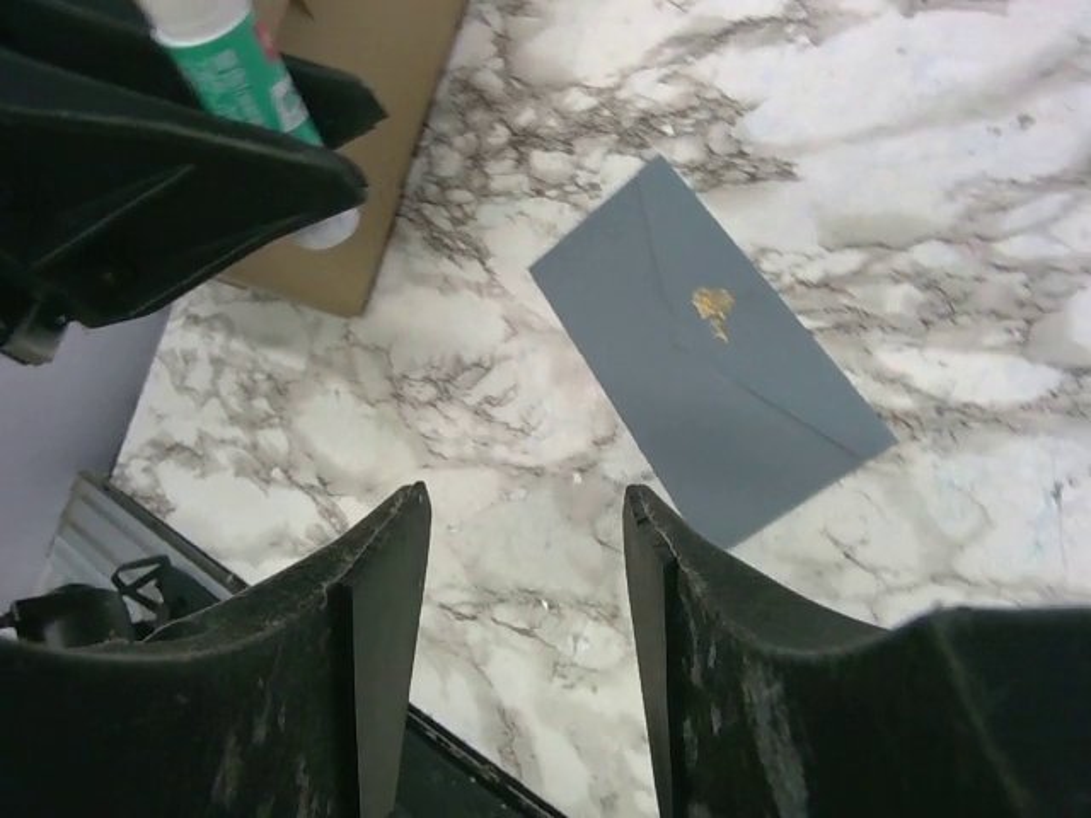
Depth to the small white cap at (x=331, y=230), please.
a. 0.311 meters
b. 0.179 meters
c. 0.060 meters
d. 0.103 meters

b

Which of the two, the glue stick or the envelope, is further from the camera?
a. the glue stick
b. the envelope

b

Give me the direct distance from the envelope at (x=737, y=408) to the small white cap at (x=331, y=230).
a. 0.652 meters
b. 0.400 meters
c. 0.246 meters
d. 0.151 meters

c

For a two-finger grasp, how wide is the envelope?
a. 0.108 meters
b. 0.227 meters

a

